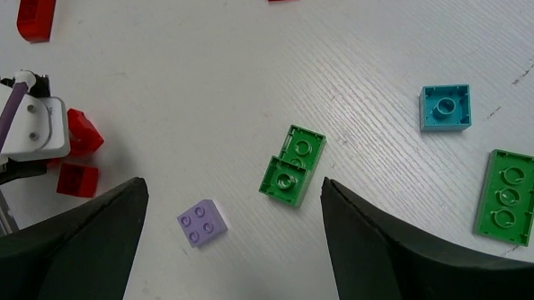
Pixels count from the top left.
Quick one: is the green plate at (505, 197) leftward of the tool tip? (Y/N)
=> N
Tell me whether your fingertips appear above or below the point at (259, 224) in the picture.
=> above
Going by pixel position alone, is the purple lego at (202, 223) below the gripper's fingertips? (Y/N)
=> Y
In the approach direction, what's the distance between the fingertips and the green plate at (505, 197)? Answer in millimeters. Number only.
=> 52
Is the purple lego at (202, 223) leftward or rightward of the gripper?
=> left
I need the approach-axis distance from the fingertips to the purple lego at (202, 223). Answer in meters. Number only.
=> 0.062
